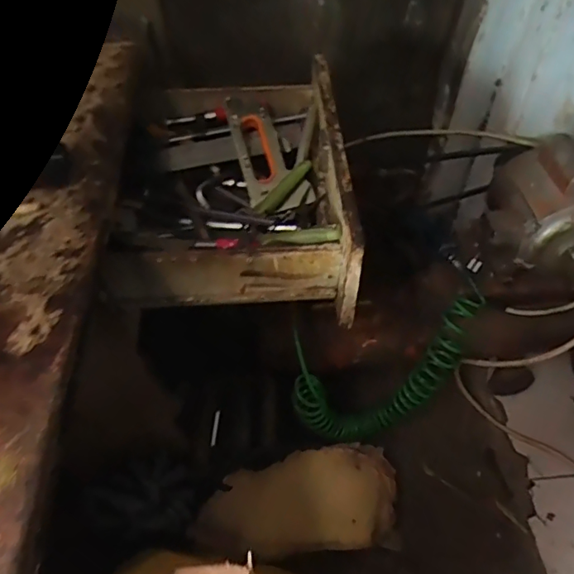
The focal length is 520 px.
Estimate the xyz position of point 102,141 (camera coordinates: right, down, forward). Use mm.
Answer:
(-198, -157, 560)

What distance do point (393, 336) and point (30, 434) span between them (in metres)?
0.71

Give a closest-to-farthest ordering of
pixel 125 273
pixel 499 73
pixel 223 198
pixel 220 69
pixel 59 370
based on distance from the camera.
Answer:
pixel 59 370, pixel 125 273, pixel 223 198, pixel 220 69, pixel 499 73

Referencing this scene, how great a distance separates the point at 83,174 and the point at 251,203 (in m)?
0.21

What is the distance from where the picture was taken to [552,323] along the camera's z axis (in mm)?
994

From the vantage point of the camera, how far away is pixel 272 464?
34.07 inches

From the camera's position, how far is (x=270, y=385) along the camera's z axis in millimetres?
976

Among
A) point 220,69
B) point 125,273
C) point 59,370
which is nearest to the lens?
point 59,370

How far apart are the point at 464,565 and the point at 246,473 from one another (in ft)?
1.45

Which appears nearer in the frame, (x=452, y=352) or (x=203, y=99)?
(x=203, y=99)

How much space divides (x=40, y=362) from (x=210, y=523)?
50.6 cm

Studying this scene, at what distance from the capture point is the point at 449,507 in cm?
100.6

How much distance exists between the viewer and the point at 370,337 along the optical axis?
0.96 metres

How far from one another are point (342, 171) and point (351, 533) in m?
0.64

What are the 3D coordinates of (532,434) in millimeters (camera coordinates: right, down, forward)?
(507, 305, 1080)

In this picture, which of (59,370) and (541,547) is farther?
(541,547)

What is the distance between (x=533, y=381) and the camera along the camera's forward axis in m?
1.12

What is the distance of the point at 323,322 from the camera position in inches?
36.85

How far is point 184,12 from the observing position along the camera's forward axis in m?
0.77

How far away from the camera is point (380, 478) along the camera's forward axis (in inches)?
38.52

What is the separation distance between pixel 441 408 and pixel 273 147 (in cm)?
71.4

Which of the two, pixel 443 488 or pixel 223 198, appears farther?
pixel 443 488

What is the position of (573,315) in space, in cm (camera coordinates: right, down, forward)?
(54.2, 5.4, 98.7)
